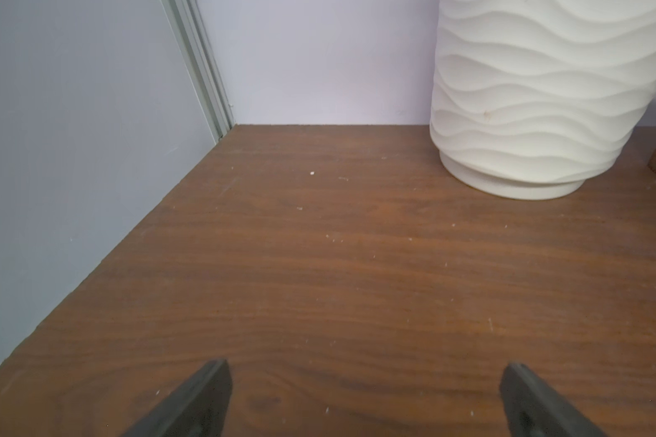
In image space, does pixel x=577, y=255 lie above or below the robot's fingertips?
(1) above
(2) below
1
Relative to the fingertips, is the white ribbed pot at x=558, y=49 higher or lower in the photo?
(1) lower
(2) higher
2
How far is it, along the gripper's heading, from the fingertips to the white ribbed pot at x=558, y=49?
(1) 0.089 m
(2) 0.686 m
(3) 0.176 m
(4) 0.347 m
3
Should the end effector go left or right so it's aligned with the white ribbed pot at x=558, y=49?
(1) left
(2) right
2
